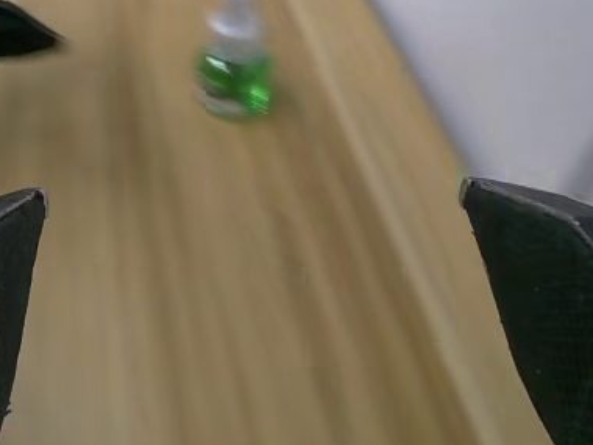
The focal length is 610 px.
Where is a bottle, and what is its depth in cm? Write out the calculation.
Position in the image: (234, 64)
Edge pixels: (205, 49), (266, 49)
Apparent size = 266 - 205 = 61 px
Real size ≈ 3.3 cm
Distance from the camera = focal length × real size / apparent size = 610 × 3.3 / 61 = 33.0 cm
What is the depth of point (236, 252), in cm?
28.7
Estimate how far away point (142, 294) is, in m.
0.274
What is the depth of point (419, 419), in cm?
23.9
